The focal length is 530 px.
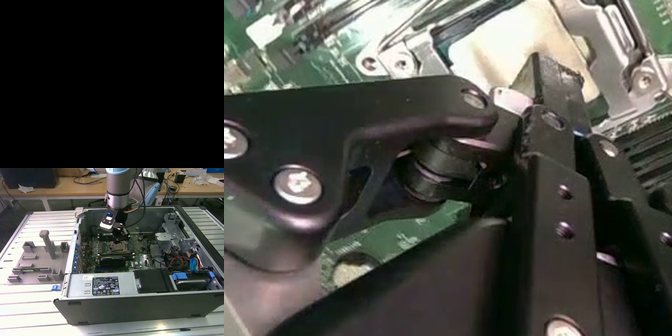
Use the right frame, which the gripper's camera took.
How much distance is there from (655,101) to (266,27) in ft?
0.438

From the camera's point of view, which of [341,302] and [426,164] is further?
[426,164]

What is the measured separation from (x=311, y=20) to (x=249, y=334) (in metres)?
0.132

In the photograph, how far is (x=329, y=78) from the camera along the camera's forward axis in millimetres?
195

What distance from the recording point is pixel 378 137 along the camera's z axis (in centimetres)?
9.5

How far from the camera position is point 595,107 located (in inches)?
7.22

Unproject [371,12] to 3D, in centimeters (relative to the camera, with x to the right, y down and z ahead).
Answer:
(-2.6, -5.3, 17.7)

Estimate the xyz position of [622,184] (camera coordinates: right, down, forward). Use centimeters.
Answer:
(3.9, 0.4, 11.6)

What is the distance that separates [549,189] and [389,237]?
0.499 feet

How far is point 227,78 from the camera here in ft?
0.647

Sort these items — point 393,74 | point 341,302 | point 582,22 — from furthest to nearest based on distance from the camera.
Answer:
1. point 393,74
2. point 582,22
3. point 341,302

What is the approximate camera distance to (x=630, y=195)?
11.1 cm

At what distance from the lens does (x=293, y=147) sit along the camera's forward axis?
0.081m

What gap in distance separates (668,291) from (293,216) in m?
0.057

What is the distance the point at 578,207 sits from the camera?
93 mm

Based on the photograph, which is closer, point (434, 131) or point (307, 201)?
point (307, 201)

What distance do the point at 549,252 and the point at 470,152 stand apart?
0.137ft

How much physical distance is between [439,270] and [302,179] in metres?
0.023

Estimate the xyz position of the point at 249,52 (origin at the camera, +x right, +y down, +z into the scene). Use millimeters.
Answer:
(-70, -42, 192)

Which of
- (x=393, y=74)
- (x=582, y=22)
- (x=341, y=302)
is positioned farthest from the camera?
(x=393, y=74)

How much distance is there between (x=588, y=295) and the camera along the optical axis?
0.074 meters

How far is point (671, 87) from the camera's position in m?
0.180

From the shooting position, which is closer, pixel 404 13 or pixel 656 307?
pixel 656 307
